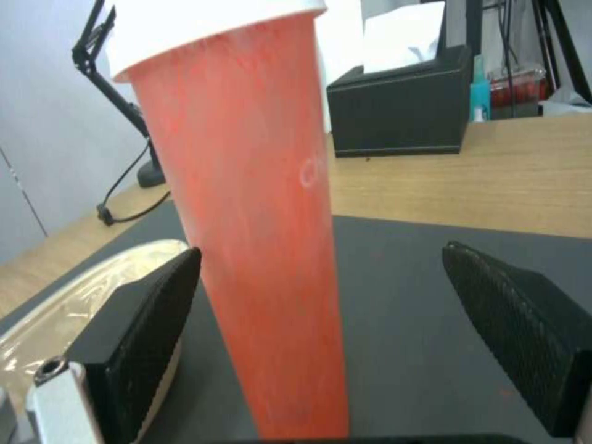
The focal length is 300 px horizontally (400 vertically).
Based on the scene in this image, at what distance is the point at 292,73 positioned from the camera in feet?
0.358

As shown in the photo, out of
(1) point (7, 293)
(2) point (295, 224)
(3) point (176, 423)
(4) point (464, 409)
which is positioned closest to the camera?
(2) point (295, 224)

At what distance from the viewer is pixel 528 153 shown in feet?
1.230

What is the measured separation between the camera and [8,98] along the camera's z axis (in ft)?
2.823

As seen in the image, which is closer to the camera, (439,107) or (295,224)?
(295,224)

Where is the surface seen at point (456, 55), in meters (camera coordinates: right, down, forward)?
(0.226, -0.179, 0.418)

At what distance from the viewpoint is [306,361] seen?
14.0 cm

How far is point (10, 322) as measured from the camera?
0.394 m

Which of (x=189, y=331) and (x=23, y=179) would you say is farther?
(x=23, y=179)

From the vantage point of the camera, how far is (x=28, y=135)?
897 millimetres

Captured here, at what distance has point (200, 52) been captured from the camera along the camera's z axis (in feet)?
0.301

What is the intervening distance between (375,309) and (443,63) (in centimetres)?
29.7

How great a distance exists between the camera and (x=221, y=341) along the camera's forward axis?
270 mm

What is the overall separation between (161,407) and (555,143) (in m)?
0.492

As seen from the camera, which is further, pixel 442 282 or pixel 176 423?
pixel 442 282

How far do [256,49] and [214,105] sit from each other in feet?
0.064

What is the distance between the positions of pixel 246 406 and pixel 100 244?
0.442 meters

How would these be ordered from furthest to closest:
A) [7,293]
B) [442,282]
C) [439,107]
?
[7,293]
[439,107]
[442,282]

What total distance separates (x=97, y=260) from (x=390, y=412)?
18.56 inches

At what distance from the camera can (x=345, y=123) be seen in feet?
1.609

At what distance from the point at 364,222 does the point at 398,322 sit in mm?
129

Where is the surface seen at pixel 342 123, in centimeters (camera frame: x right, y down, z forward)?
(7.5, -12.4, 49.3)

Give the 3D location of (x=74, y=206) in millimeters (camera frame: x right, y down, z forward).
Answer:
(-748, -44, 996)
